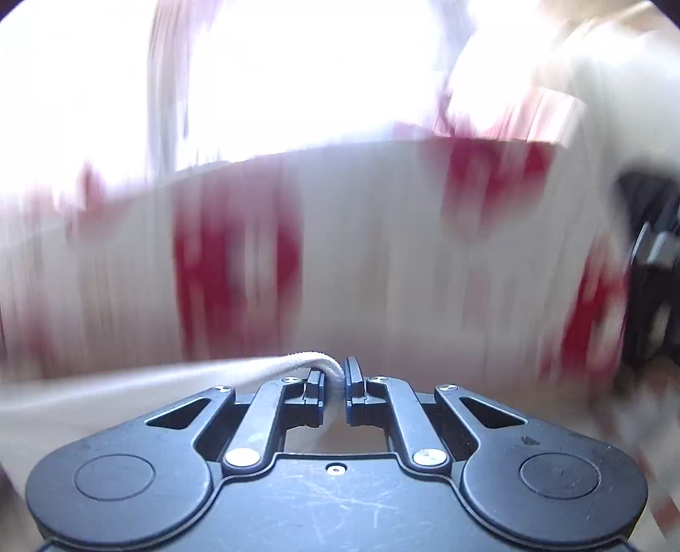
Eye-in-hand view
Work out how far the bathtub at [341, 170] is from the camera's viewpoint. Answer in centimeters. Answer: not in frame
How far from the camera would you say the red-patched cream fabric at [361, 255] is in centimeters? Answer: 44.1
